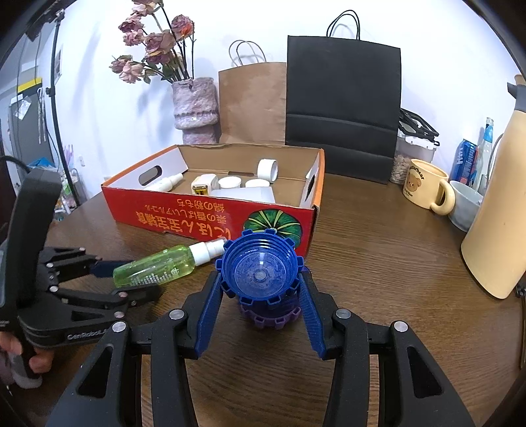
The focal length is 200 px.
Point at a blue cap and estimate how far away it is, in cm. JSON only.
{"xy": [260, 266], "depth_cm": 12.5}
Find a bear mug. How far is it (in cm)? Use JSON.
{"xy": [426, 186], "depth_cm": 28.5}
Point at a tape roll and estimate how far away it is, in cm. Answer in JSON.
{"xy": [267, 168], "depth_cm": 35.0}
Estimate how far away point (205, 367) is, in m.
0.122
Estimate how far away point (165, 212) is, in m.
0.227
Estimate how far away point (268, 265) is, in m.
0.125
